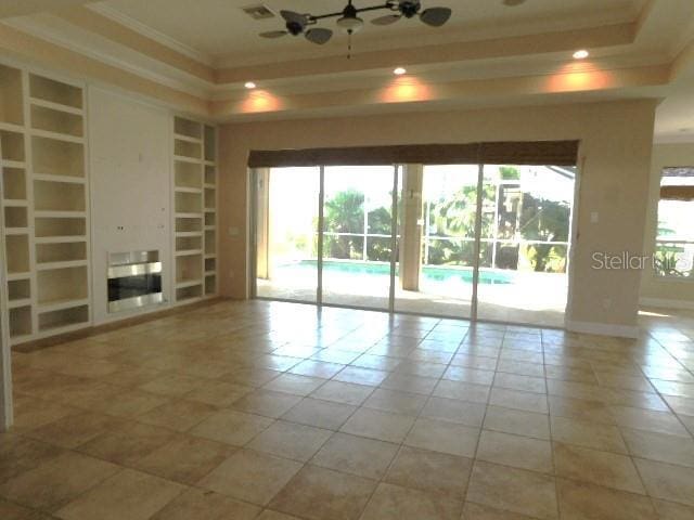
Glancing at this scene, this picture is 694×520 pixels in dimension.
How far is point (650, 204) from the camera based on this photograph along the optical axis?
768 cm

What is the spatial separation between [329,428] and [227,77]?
15.8 ft

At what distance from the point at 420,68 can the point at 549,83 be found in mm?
1433

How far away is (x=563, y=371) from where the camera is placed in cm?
416

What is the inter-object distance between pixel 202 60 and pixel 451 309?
15.8ft

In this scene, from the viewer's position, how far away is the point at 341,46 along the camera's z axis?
207 inches

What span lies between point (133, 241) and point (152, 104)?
1.80 metres

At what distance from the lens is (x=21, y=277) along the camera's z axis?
14.8 feet

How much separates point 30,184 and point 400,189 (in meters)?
4.55

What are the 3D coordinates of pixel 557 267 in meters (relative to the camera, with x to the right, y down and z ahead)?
(2.88, 0.10, 6.11)

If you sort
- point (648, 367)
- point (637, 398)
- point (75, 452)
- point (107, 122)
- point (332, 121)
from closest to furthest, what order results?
point (75, 452), point (637, 398), point (648, 367), point (107, 122), point (332, 121)

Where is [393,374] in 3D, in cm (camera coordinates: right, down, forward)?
(41, 101, 395)

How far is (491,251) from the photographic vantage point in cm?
624

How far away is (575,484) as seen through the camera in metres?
2.34

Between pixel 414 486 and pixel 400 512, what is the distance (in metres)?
0.23

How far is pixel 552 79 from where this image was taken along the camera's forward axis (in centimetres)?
494

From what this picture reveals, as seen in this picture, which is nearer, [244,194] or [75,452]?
[75,452]

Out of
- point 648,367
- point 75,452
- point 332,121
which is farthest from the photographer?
point 332,121

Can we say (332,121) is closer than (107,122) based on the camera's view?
No

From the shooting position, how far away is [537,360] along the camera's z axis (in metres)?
4.45

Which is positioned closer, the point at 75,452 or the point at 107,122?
the point at 75,452

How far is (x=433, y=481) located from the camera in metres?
2.35

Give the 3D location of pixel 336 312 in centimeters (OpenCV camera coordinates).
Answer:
(-15, 77, 657)
